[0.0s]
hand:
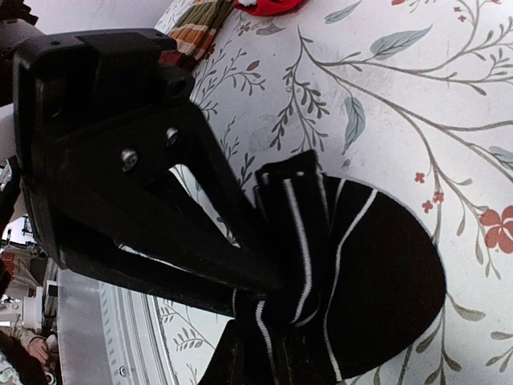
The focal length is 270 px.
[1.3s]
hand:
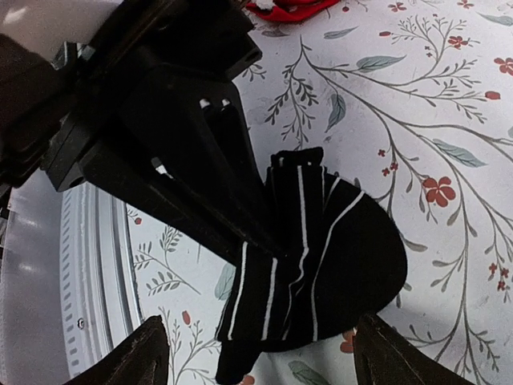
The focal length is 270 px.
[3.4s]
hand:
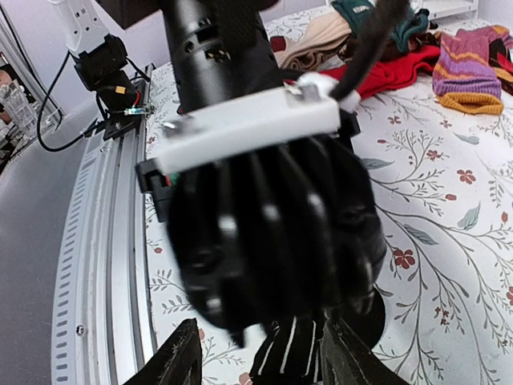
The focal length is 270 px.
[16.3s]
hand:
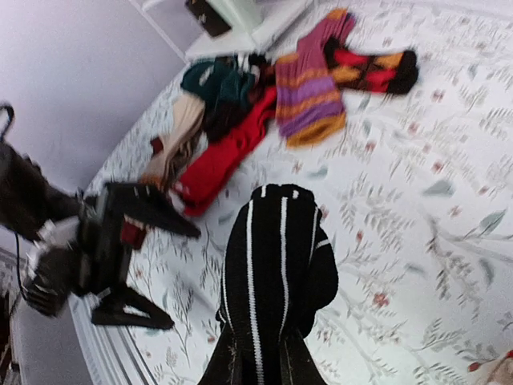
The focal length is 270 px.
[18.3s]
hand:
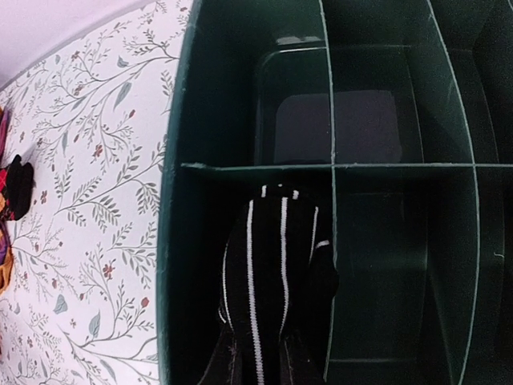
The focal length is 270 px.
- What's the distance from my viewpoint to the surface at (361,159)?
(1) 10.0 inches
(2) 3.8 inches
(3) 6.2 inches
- 3
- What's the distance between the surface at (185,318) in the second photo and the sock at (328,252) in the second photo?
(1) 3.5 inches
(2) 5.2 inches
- 1
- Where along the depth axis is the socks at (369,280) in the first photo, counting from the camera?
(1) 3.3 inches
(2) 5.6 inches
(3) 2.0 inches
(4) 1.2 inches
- 1
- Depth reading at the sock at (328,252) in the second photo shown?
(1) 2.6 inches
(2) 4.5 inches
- 2
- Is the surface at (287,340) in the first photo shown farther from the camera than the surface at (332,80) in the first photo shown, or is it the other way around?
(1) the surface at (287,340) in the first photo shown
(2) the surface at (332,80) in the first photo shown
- 2
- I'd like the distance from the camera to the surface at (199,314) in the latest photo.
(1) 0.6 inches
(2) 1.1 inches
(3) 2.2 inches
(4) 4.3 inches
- 4
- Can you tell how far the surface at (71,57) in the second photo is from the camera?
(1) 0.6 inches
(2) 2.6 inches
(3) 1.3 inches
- 2
